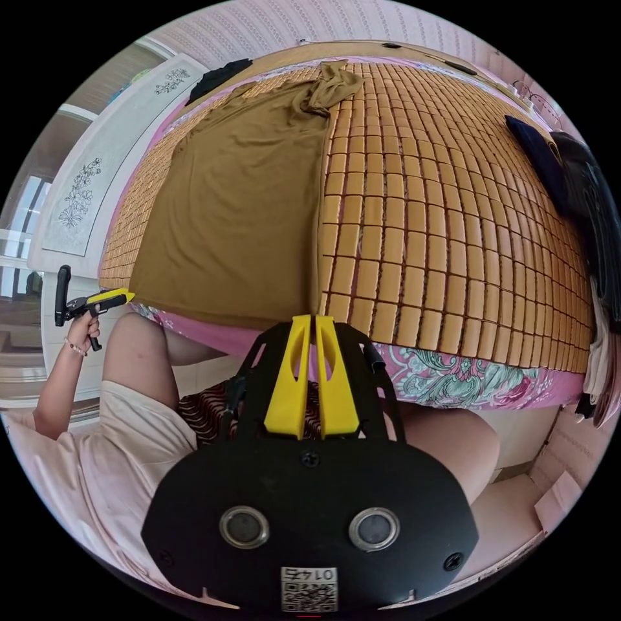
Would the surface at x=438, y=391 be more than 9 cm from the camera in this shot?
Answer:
Yes.
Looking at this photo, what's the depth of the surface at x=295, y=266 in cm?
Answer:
Looks like 19.6 cm.
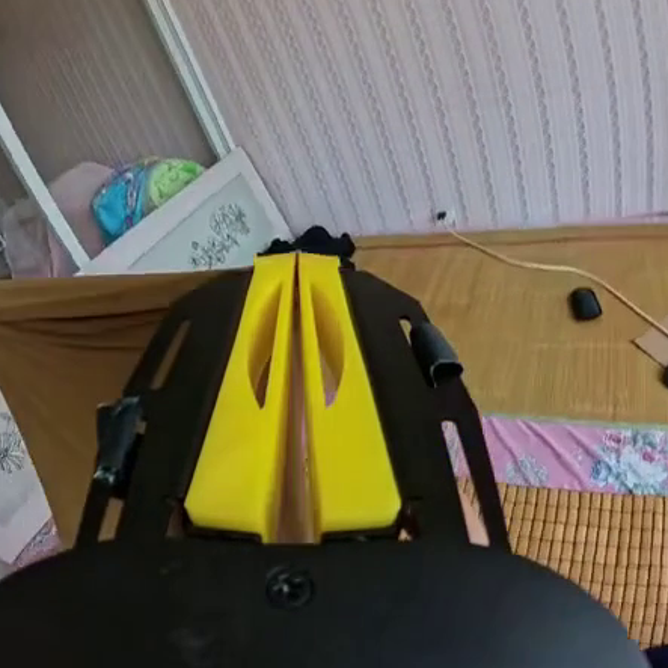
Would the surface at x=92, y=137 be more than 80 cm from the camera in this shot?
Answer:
Yes.
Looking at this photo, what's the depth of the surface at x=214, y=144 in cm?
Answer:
Looks like 189.4 cm.
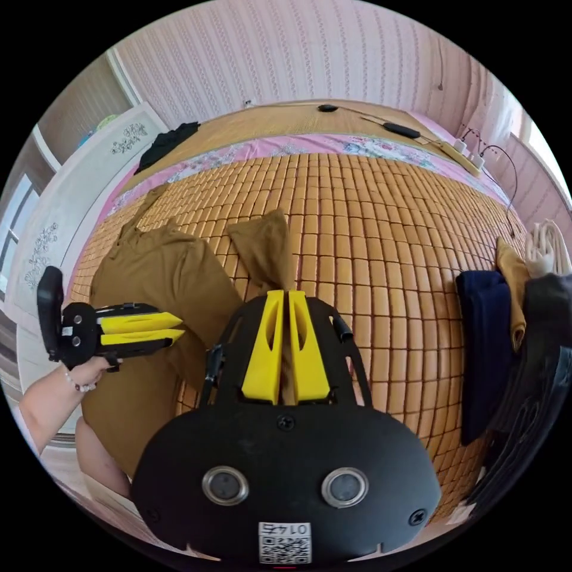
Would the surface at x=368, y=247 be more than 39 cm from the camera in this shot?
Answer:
No.
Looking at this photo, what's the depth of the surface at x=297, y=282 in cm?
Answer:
Looks like 21.9 cm.
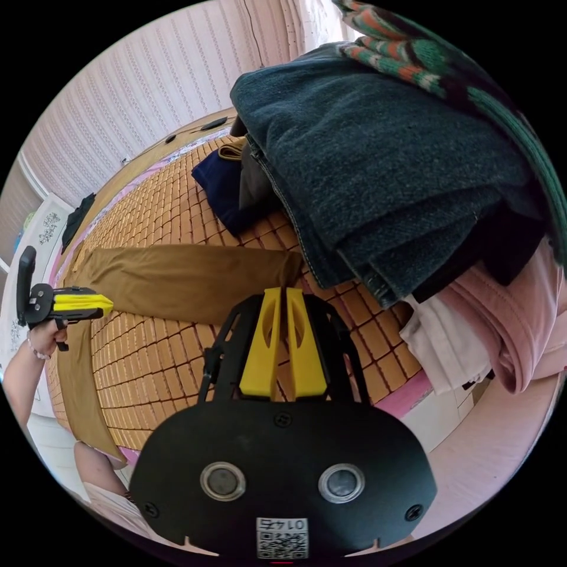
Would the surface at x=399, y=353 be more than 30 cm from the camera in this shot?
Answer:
No.
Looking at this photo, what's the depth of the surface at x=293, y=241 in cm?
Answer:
Looks like 21.0 cm.
